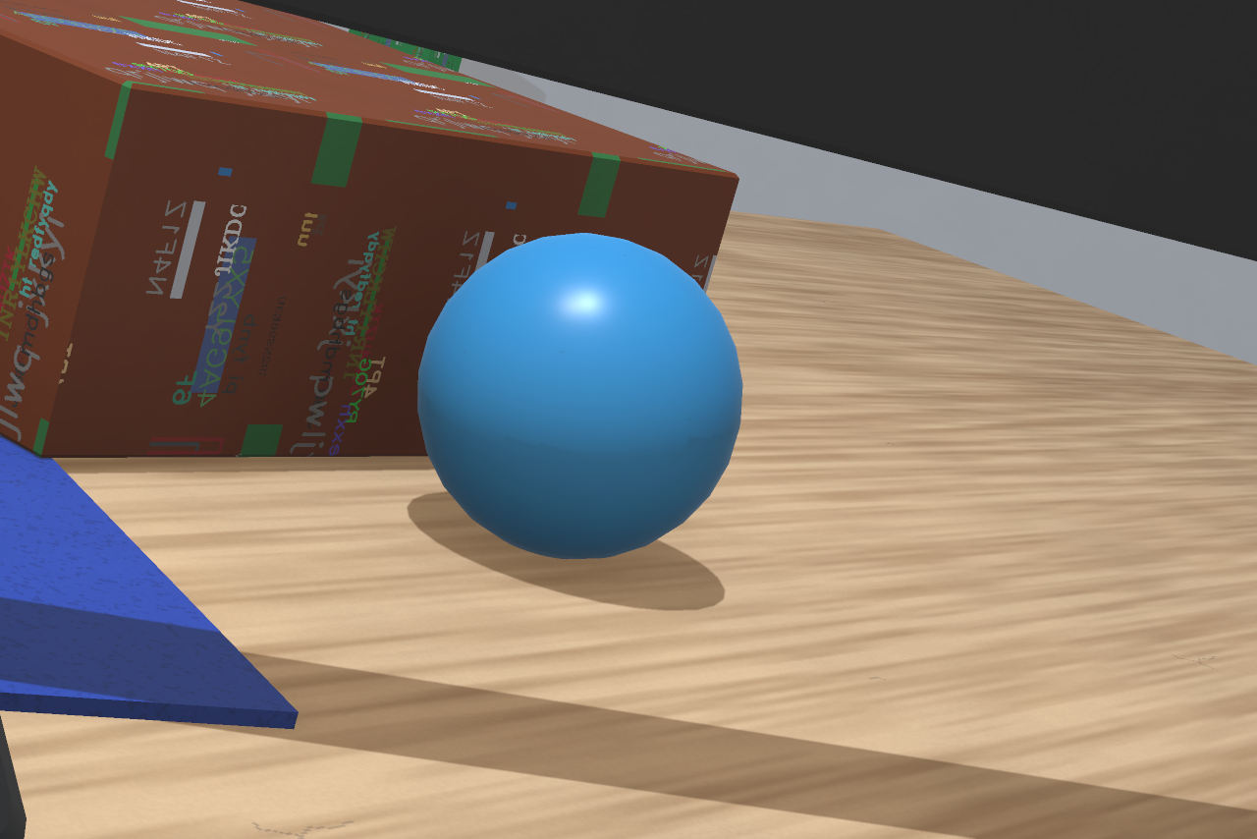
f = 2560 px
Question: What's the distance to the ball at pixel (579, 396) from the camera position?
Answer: Approx. 0.418 m.

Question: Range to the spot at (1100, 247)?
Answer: Approx. 3.396 m.

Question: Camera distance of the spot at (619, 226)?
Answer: Approx. 0.505 m.

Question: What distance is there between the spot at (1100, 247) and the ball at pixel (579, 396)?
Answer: Approx. 3.052 m.

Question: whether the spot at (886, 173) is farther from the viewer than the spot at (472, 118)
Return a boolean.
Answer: True

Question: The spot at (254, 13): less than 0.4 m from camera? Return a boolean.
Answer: False

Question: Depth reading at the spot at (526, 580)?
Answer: Approx. 0.431 m.

